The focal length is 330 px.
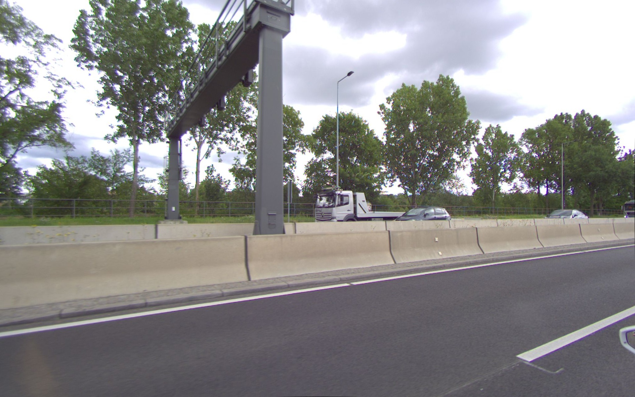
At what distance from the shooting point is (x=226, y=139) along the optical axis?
98.5 feet

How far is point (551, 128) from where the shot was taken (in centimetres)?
5758

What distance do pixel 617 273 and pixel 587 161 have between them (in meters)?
56.8

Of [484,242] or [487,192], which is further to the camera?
[487,192]

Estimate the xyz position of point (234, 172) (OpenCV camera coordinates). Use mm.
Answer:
(-8374, -2648, 31912)

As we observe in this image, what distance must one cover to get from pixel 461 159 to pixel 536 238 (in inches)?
1414

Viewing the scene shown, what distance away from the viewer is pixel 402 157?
42805 mm

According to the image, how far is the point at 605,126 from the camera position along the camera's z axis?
59.5 m

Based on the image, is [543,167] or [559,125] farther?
[559,125]

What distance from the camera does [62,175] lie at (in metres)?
25.4

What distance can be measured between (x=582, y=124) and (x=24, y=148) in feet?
265

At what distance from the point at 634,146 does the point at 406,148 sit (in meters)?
64.6

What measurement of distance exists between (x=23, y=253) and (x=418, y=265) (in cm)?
682

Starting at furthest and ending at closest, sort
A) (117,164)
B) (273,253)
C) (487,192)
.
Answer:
(487,192)
(117,164)
(273,253)

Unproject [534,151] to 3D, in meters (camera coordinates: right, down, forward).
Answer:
(39.20, -8.65, 59.32)

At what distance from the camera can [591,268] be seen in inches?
305

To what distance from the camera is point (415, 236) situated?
8.23 m

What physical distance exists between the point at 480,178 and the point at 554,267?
170 feet

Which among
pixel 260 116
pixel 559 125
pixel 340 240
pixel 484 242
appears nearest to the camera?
pixel 340 240

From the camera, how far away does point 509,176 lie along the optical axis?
181 feet

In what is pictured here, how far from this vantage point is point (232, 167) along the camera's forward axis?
103ft

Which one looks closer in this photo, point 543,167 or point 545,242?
point 545,242

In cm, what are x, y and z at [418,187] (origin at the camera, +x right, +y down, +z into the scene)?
(1325, -177, 4369)
